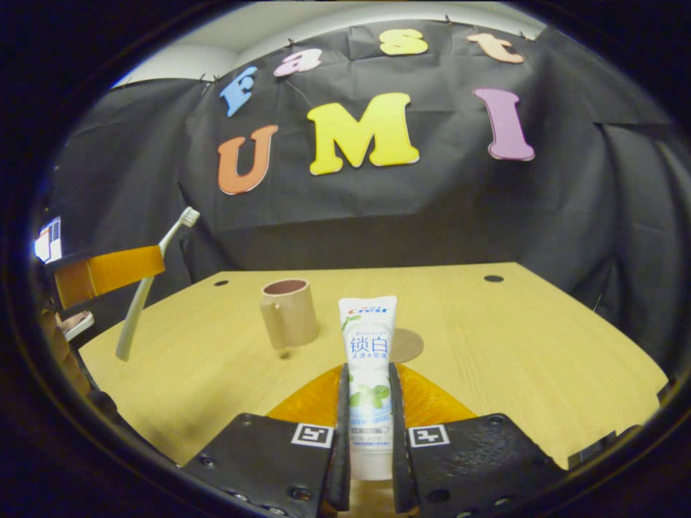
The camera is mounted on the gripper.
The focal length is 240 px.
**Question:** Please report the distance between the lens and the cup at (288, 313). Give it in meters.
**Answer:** Approximately 0.331 meters.

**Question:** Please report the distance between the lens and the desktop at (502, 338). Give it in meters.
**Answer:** Approximately 0.279 meters.

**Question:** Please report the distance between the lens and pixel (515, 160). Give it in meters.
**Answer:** Approximately 0.463 meters.

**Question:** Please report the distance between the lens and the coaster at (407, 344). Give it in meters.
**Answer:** Approximately 0.320 meters.

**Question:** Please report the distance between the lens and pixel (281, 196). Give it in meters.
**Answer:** Approximately 0.728 meters.

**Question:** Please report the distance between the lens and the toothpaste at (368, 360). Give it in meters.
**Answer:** Approximately 0.127 meters.

